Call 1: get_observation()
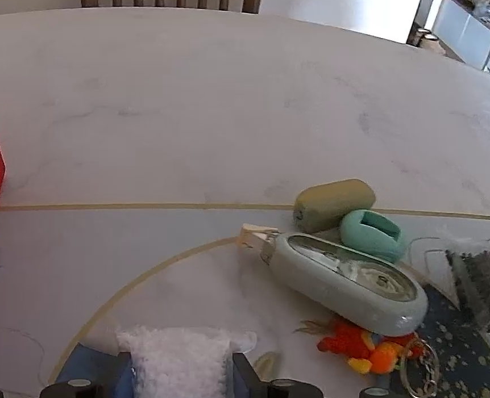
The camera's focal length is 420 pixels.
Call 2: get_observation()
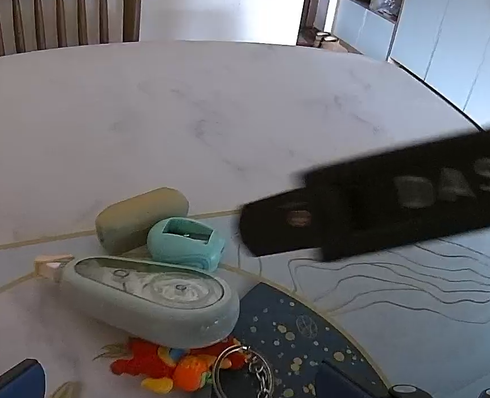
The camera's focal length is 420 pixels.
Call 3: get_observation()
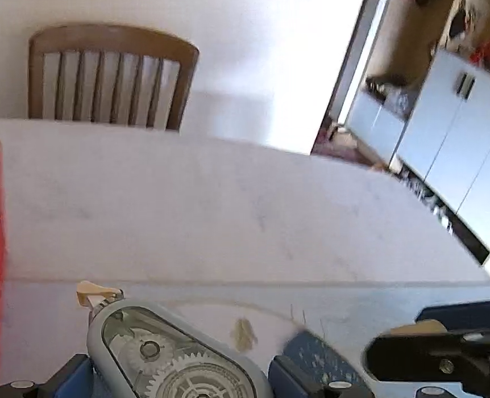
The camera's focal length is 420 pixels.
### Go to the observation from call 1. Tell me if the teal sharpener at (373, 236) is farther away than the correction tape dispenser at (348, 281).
Yes

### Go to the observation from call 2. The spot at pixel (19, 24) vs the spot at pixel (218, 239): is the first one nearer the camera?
No

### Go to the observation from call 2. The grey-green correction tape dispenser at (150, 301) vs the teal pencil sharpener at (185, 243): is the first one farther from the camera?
No

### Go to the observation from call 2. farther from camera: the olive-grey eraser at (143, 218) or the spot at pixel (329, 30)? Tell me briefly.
I'd go with the spot at pixel (329, 30).

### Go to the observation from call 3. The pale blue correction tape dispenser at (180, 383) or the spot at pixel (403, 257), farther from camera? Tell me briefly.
That would be the spot at pixel (403, 257).

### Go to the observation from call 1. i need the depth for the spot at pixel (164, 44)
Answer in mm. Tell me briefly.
Maybe 376 millimetres.

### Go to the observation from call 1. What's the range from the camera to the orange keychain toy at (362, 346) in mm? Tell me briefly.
181 millimetres from the camera.

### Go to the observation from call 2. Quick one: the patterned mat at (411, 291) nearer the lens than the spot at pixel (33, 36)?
Yes

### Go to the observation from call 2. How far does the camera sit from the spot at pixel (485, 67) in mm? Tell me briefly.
Somewhere near 1883 millimetres.

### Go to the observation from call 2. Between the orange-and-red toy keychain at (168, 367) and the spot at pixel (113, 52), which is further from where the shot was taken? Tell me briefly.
It's the spot at pixel (113, 52).

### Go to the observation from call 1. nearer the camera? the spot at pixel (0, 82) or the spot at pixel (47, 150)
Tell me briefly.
The spot at pixel (47, 150), I think.

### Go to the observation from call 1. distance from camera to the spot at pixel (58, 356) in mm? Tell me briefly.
It's 166 millimetres away.

